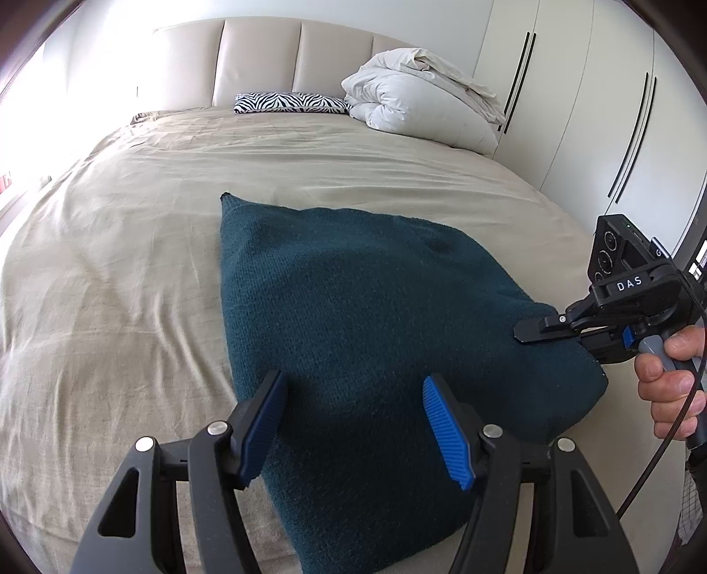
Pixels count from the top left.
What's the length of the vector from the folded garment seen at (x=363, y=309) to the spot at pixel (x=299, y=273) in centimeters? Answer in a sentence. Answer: Going straight from the folded garment seen at (x=363, y=309) to the spot at pixel (x=299, y=273) covers 3.9 cm.
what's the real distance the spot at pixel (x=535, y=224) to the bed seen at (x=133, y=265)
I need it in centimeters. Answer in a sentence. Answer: Going straight from the spot at pixel (x=535, y=224) to the bed seen at (x=133, y=265) covers 69.7 cm.
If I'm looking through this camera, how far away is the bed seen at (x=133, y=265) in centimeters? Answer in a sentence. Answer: In this image, the depth of the bed seen at (x=133, y=265) is roughly 18.9 cm.
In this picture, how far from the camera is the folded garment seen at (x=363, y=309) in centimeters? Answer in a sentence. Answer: Measured from the camera, the folded garment seen at (x=363, y=309) is 13.2 cm away.
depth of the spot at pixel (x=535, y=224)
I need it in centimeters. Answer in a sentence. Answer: Along the camera's viewing axis, the spot at pixel (x=535, y=224) is 48.6 cm out.
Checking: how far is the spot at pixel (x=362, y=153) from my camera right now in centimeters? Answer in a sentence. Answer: From where the picture was taken, the spot at pixel (x=362, y=153) is about 55.7 cm away.
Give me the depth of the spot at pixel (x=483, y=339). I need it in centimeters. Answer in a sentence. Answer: The z-distance from the camera to the spot at pixel (x=483, y=339) is 14.2 cm.
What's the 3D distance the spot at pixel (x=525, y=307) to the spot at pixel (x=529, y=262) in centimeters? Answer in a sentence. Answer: The distance of the spot at pixel (x=525, y=307) from the spot at pixel (x=529, y=262) is about 21.9 cm.
